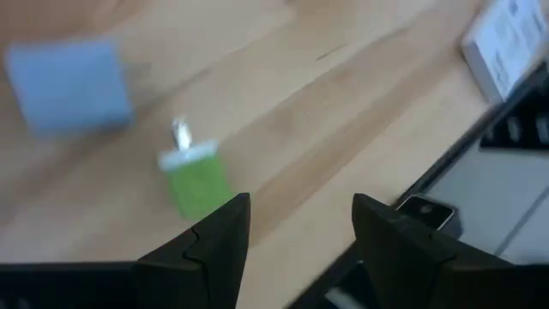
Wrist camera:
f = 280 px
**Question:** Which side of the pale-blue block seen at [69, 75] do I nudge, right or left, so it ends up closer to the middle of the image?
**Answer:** left

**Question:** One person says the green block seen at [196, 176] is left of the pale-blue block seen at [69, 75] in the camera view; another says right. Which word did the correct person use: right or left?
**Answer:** right

